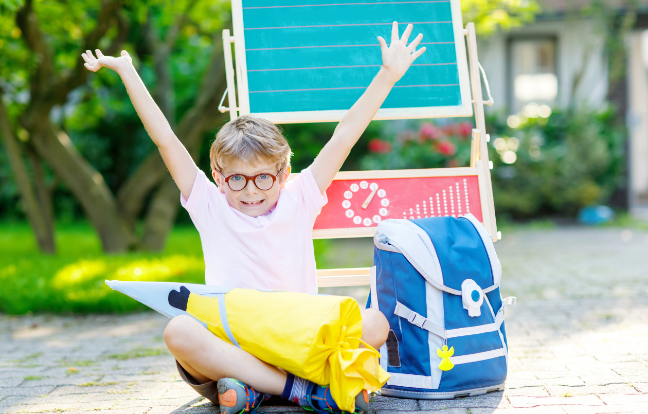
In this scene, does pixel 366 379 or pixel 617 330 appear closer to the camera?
pixel 366 379

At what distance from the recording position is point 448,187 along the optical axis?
2.62 metres

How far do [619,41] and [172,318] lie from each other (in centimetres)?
916

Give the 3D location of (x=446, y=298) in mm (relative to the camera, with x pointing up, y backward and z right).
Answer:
(-319, -2016, 428)

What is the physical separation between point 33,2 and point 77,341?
120 inches

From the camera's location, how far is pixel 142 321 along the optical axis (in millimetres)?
3887

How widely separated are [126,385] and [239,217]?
3.04 ft

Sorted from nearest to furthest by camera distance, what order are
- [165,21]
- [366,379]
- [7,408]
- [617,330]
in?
[366,379] → [7,408] → [617,330] → [165,21]

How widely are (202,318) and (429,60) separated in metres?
1.58

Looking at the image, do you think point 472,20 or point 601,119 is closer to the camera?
point 472,20

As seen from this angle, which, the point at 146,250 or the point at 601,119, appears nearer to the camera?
the point at 146,250

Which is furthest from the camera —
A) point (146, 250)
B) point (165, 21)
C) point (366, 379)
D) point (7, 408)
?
point (165, 21)

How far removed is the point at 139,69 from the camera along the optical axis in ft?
31.6

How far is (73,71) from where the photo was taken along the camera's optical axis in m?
5.22

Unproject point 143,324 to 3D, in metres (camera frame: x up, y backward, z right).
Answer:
(-0.77, -3.80, -1.19)

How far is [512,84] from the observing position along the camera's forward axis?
9906 millimetres

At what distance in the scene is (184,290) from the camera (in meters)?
1.96

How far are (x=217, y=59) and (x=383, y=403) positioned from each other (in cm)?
449

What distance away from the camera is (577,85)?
928cm

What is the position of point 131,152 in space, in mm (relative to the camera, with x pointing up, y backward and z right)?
(974, -10328, -3443)

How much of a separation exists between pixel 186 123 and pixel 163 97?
1.49 metres

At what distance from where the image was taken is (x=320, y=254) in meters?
5.72

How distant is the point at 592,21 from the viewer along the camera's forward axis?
30.1ft
